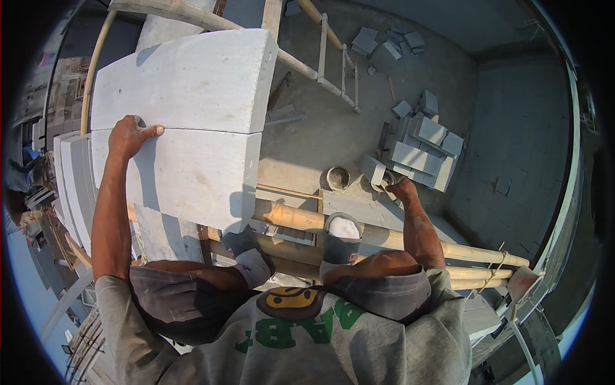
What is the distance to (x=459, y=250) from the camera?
1.823 feet

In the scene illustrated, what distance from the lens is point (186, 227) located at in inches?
19.91

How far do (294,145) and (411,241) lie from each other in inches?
82.64

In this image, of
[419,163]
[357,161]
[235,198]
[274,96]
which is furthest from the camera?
[357,161]

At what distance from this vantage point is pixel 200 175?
0.337 metres

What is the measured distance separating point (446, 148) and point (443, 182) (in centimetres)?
54.4

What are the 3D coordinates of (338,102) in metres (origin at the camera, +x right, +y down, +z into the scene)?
(0.361, -1.093, 2.082)

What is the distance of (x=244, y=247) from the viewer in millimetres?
510

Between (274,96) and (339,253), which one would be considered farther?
(274,96)

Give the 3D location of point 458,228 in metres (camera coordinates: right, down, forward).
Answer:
(2.039, 0.424, 2.069)

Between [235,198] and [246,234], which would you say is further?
[246,234]

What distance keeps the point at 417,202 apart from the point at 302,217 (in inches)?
12.17

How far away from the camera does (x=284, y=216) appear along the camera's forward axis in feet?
1.764

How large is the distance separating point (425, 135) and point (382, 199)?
110.0 centimetres

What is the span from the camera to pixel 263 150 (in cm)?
237.1

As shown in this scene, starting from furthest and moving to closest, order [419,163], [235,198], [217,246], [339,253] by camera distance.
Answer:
[419,163], [217,246], [339,253], [235,198]

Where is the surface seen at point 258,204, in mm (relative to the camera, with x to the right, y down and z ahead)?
(-137, 20, 544)

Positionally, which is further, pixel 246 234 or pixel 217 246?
pixel 217 246

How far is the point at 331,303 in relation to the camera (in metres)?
0.218

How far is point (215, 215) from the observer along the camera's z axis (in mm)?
367

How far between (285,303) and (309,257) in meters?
0.336

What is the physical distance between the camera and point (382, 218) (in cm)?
199.0

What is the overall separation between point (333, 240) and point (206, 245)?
0.399 m
